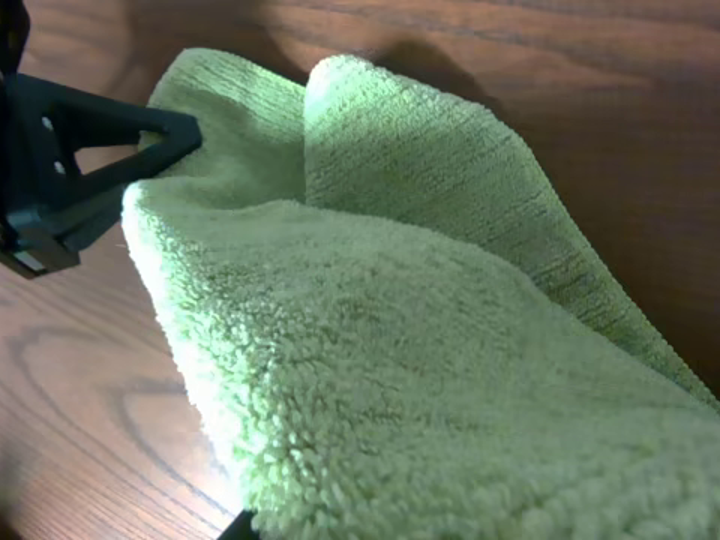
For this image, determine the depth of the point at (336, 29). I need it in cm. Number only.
24.0
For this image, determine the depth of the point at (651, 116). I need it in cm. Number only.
19.3
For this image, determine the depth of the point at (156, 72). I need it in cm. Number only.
28.6
